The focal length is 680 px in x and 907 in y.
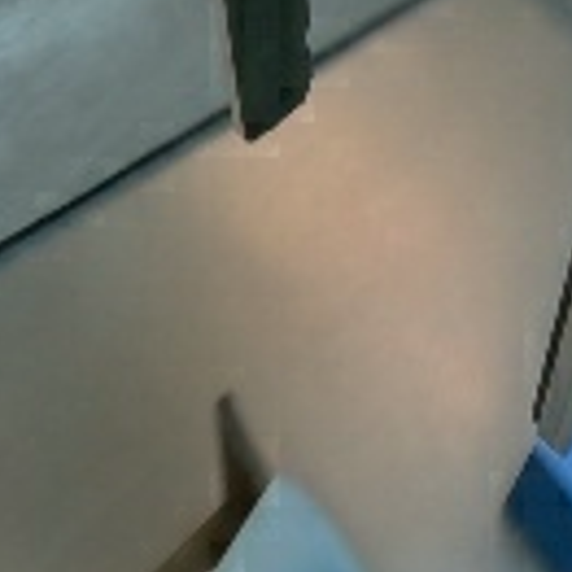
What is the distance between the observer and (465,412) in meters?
0.353

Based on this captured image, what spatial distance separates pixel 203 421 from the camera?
346 millimetres

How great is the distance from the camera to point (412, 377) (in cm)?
36.2

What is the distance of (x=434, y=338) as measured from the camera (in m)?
0.375

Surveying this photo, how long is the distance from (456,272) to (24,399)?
0.783 ft

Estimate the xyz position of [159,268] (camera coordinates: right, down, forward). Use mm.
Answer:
(-68, -6, 390)

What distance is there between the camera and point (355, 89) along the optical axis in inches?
18.50

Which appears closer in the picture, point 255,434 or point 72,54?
point 255,434

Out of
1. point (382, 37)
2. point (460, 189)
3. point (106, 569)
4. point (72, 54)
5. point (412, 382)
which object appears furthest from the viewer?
point (382, 37)

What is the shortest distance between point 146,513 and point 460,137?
0.272 metres

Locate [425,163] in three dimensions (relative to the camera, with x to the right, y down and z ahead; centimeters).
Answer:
(9.1, -5.9, 44.0)

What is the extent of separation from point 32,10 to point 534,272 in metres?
0.303

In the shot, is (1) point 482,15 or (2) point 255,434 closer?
(2) point 255,434

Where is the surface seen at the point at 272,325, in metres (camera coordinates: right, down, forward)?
(-0.006, 0.017, 0.376)

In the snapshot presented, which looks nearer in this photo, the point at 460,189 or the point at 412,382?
the point at 412,382

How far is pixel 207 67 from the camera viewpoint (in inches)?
17.33

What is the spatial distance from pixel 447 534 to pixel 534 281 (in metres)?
0.141

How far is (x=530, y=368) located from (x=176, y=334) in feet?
0.637

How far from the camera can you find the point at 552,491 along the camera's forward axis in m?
0.288

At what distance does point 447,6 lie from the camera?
0.521 m

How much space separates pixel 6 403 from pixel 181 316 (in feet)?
0.296

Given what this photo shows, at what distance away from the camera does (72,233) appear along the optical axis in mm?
400

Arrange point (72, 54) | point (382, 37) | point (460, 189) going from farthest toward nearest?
point (382, 37), point (460, 189), point (72, 54)
